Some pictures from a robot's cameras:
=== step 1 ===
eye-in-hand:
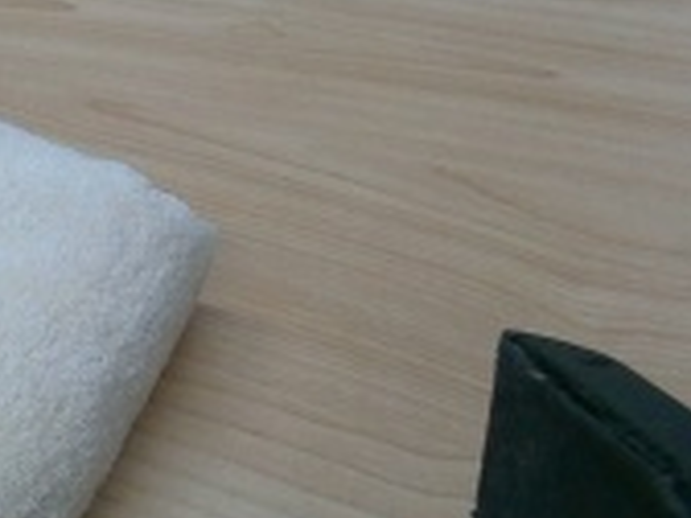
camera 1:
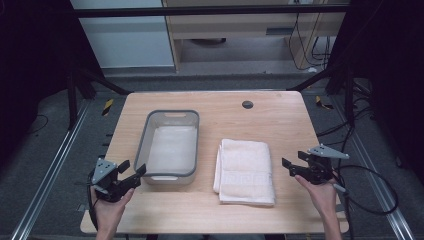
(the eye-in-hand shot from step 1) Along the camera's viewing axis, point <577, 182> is 10.9 inches out.
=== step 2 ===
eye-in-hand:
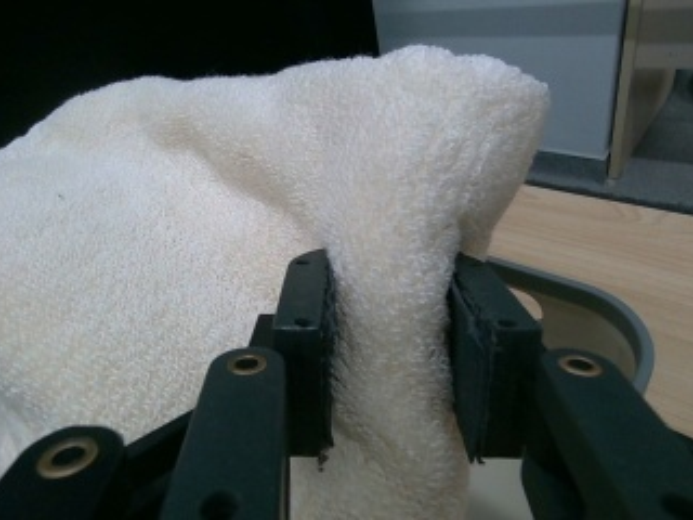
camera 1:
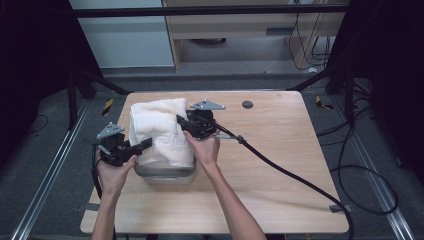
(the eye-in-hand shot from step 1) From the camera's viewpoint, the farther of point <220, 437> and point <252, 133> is point <252, 133>.
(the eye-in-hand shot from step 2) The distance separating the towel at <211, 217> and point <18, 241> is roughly 2.3 inches.
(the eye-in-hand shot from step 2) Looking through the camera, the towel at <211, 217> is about 5.1 inches away.
